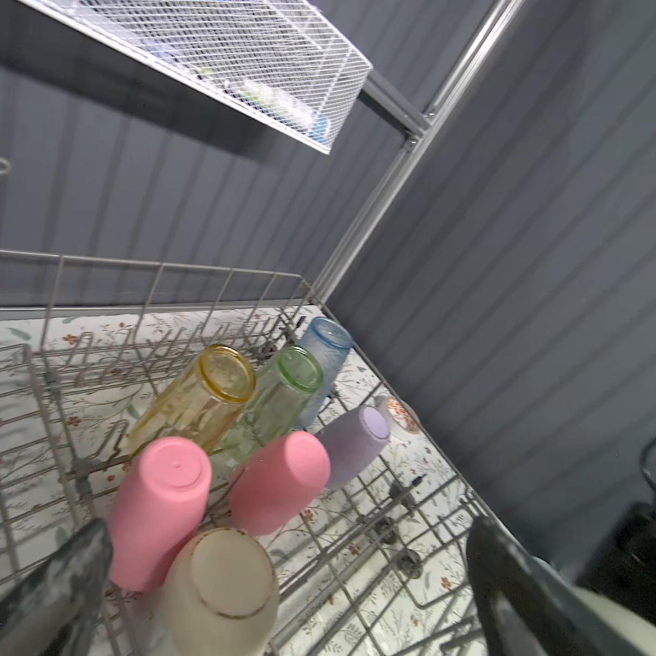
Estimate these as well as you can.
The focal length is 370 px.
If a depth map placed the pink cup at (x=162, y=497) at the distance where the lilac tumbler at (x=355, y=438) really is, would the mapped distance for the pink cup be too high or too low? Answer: too high
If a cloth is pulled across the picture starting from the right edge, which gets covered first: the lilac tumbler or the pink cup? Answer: the lilac tumbler
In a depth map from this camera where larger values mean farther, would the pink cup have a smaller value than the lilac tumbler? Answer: yes
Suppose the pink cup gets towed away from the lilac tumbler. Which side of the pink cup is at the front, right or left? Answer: left
